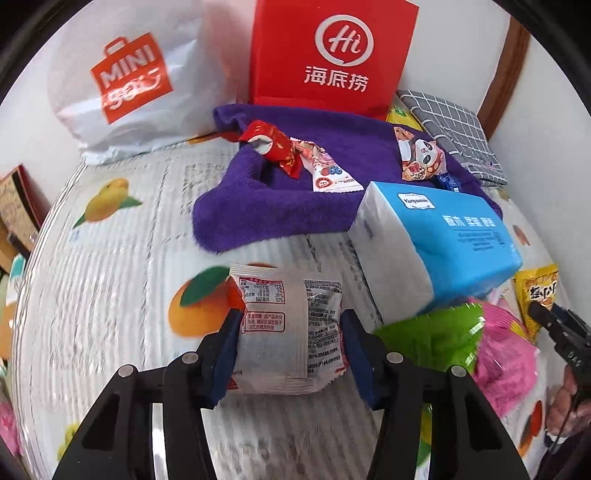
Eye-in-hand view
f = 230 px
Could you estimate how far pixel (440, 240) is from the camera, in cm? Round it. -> approximately 11 cm
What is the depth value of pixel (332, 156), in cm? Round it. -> approximately 26 cm
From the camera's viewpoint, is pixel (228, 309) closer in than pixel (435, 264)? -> no
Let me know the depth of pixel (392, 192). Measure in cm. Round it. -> approximately 13 cm
